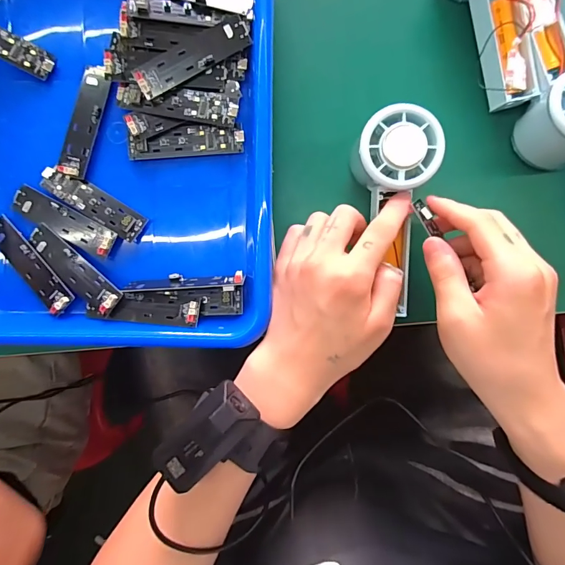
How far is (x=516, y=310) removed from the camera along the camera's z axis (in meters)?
0.23

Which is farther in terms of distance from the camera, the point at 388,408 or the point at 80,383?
the point at 80,383

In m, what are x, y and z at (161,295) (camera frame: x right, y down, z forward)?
(-0.096, 0.009, 0.302)

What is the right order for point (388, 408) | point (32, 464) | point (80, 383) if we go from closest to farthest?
1. point (388, 408)
2. point (32, 464)
3. point (80, 383)

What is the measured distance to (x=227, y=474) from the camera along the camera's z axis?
0.30 metres

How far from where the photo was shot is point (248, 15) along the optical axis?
0.28m

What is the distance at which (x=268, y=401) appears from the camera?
270mm

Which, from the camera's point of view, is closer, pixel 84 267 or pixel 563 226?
pixel 84 267

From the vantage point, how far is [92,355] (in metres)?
0.72

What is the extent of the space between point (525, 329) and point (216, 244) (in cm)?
21.7

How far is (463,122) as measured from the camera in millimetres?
316

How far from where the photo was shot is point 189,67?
28.0 centimetres

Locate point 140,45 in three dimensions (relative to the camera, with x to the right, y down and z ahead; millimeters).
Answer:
(-110, -184, 280)

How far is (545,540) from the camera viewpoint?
0.977 ft

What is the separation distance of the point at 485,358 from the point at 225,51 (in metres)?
0.28

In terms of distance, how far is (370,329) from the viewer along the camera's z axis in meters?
0.26

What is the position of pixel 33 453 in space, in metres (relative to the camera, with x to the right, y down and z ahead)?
(-0.318, 0.215, 0.503)

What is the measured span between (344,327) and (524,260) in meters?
0.11

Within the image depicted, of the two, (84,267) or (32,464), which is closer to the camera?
(84,267)

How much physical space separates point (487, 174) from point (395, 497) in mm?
299

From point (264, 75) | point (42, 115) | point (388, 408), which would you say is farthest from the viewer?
point (388, 408)

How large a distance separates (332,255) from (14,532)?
0.36 meters

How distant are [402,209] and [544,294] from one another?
97 mm
